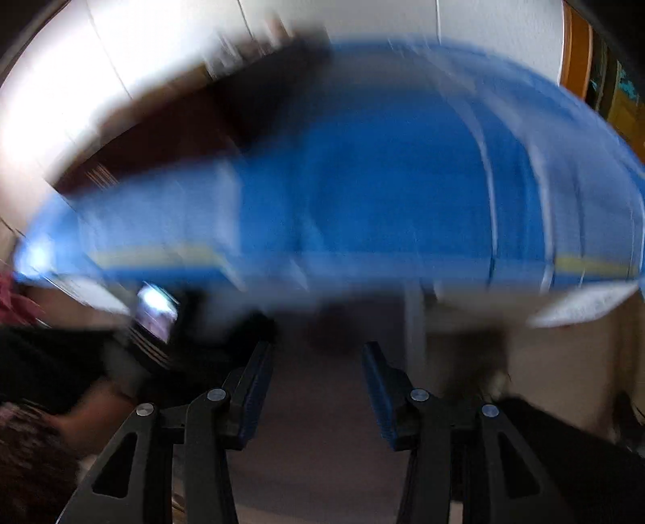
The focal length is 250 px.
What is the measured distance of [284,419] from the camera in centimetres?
28.8

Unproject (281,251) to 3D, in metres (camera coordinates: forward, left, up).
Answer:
(0.128, 0.019, 0.015)

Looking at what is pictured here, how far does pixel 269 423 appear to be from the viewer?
0.945 ft

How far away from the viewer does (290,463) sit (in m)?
0.256

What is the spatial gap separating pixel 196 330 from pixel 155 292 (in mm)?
54

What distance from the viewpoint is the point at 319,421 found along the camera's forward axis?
0.281 meters

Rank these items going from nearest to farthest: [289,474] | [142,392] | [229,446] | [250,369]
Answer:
[229,446] → [250,369] → [142,392] → [289,474]

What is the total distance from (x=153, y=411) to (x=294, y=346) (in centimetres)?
27.1

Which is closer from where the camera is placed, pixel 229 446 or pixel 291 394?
pixel 229 446

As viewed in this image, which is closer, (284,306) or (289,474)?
(289,474)

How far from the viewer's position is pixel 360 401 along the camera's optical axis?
284 mm

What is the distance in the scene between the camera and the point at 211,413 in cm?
6.7

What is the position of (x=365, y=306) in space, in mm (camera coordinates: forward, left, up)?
(334, -65, -35)

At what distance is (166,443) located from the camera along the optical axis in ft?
0.188

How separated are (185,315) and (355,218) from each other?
16.0 centimetres

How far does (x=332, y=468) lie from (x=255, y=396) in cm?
25.5

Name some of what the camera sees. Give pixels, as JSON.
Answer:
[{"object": "blue checked cover", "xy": [383, 181]}]

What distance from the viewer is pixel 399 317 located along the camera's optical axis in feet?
1.029
